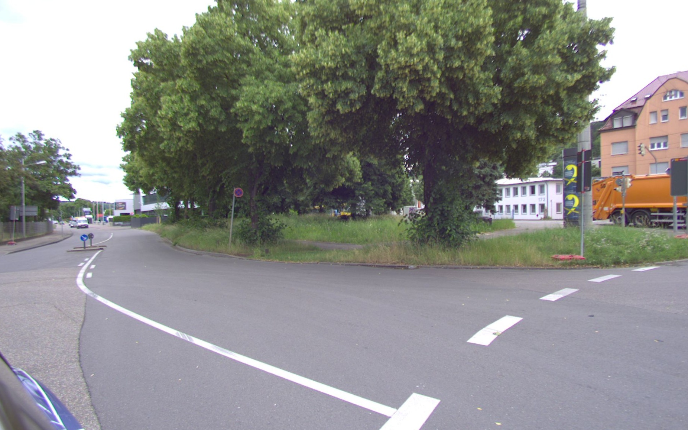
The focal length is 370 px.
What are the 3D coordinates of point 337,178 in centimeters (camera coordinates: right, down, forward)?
(-41, -207, 2179)

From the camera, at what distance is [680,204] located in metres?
21.7

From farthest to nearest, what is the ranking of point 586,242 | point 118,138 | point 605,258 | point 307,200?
1. point 307,200
2. point 118,138
3. point 586,242
4. point 605,258

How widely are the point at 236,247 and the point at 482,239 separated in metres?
10.5

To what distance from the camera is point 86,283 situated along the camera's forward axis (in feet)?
29.6

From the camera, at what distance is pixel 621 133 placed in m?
49.1

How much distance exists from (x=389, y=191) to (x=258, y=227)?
16637 millimetres

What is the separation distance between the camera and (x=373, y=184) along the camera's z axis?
1276 inches

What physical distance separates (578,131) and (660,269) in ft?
14.9

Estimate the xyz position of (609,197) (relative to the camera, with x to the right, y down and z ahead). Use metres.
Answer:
(18.30, -1.15, 25.71)

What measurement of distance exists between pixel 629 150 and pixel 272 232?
5122cm

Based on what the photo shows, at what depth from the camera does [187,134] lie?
14.4 meters

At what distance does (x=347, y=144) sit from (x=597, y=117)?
25.4ft

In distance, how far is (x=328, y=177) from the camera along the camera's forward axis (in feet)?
71.9

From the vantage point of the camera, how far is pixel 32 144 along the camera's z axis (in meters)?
55.9

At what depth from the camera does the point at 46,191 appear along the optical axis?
165 ft

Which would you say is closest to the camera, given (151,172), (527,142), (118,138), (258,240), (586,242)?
(527,142)

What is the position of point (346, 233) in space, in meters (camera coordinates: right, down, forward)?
(0.17, 1.25, 25.33)

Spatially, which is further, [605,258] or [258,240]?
[258,240]

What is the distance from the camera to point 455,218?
13.1 metres

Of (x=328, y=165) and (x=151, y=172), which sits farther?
(x=151, y=172)

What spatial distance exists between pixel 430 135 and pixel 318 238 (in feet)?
41.1

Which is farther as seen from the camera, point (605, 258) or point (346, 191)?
point (346, 191)
